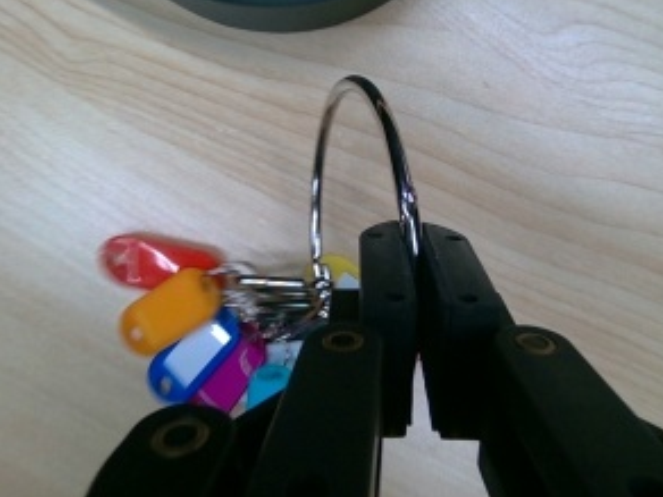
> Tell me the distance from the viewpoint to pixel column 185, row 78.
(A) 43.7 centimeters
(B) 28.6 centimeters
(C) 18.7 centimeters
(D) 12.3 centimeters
C
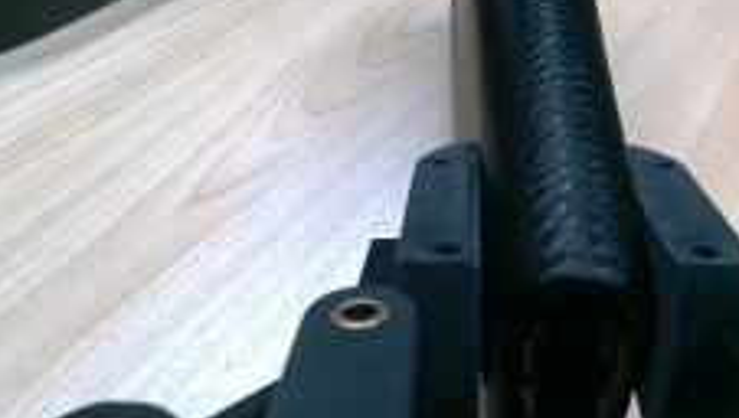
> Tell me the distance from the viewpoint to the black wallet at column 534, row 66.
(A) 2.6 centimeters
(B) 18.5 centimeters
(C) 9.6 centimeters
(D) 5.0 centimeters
C
